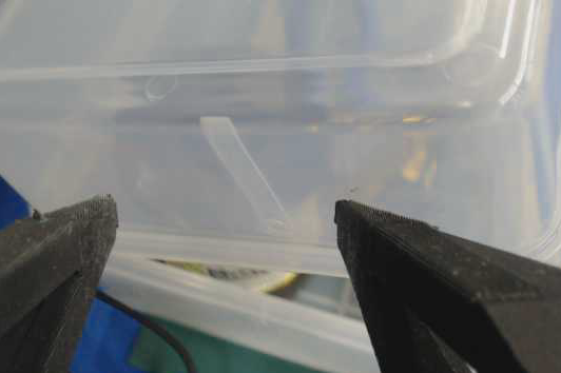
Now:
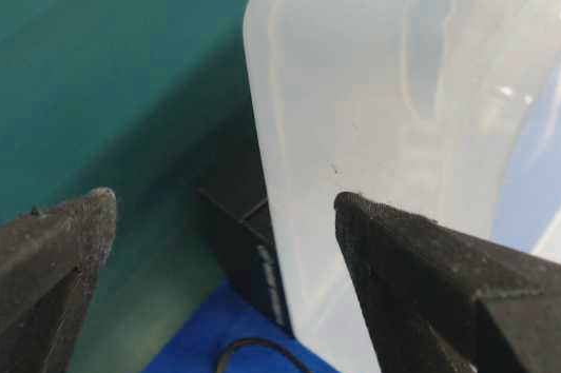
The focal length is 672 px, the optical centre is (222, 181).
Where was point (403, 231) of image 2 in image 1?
on the gripper
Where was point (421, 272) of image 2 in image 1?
on the gripper
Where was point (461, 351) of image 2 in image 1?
on the gripper
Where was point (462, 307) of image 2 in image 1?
on the gripper
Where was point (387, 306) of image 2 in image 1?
on the gripper
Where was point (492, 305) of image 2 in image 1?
on the gripper
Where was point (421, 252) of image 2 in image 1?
on the gripper
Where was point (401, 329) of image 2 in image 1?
on the gripper
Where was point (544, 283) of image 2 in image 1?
on the gripper
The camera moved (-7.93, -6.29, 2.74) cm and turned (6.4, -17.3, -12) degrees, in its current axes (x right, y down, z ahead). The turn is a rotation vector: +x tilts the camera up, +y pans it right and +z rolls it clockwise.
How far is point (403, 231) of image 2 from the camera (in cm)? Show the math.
In image 1: it moves with the camera, so can't triangulate
Depth ≈ 12.7 cm
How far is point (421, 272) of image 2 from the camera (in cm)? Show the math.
In image 1: it moves with the camera, so can't triangulate
Depth ≈ 11.2 cm
